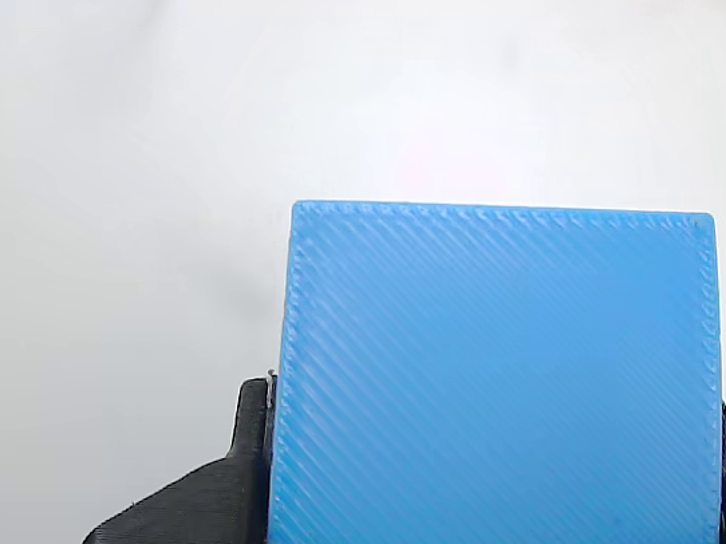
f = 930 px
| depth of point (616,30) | 27 cm. |
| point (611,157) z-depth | 26 cm. |
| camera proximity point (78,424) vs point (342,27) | Point (78,424). |
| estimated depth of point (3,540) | 23 cm. |
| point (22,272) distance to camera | 26 cm. |
